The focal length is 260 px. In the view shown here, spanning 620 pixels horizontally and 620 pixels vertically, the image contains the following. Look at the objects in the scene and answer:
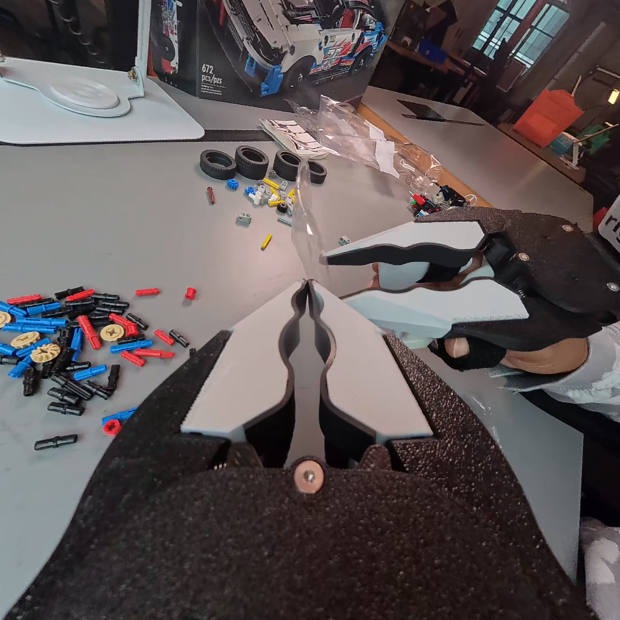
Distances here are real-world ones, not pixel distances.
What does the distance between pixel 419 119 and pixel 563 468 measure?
894 mm

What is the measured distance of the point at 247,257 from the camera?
0.267 meters

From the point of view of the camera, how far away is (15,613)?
39 mm

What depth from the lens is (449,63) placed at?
3.072 meters

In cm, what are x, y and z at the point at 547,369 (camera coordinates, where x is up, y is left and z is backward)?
(-4.2, -16.8, -18.4)

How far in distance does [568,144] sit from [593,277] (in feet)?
10.286

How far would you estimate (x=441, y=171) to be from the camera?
1.700ft

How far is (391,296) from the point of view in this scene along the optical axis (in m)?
0.136

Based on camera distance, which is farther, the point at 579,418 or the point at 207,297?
the point at 579,418

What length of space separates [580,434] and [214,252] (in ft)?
1.456

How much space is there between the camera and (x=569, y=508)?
0.760 feet

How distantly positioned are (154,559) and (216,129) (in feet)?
1.566

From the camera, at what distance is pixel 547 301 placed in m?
0.136

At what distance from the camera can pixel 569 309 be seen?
13.1 cm

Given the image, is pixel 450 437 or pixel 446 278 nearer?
pixel 450 437

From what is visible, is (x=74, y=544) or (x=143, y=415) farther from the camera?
(x=143, y=415)

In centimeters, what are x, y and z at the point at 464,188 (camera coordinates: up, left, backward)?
(26.4, -33.5, -56.3)
